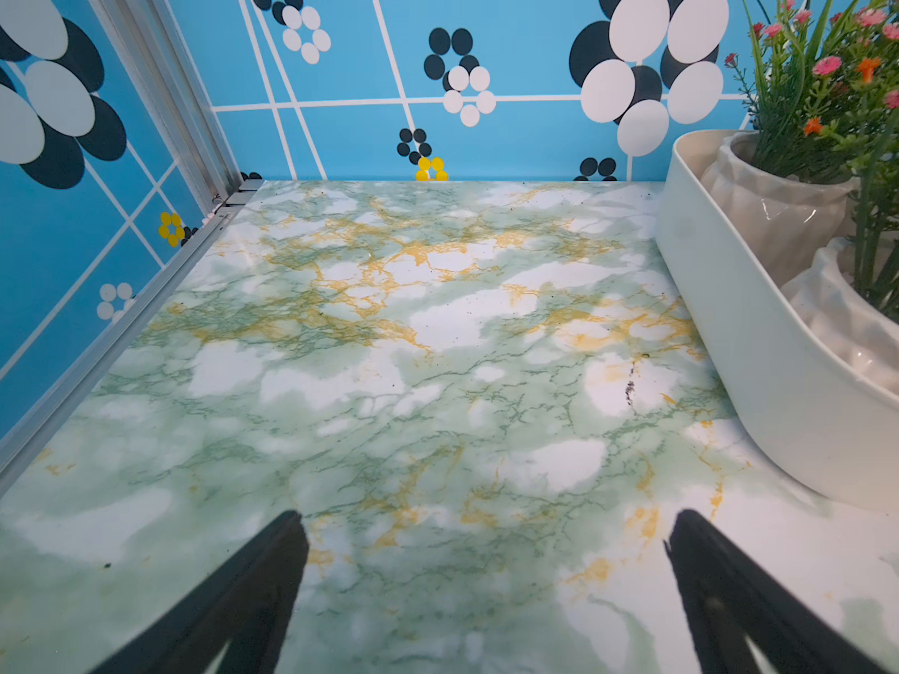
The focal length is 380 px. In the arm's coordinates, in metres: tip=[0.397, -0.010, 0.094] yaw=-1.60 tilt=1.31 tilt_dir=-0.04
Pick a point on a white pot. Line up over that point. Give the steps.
White pot: pixel (880, 455)
Going straight down, the gripper lands at: (479, 617)
Gap right in the picture ~ 0.160 m
Gap up in the picture ~ 0.039 m
Picture right, in the arm's axes = (cos(yaw), sin(yaw)) = (cos(-1.60), sin(-1.60)) = (-0.029, -1.000)
Picture up, in the arm's axes = (-sin(yaw), cos(yaw)) = (1.000, -0.029)
Move = gap right * picture right + gap up * picture up = 0.160 * (-0.029, -1.000) + 0.039 * (1.000, -0.029) = (0.034, -0.161) m
New position = tip + move = (0.397, -0.010) + (0.034, -0.161) = (0.431, -0.171) m
Length of the move = sqrt(0.034**2 + (-0.161)**2) = 0.165 m
Lined up already (within 0.02 m)? 0.165 >= 0.02, so no
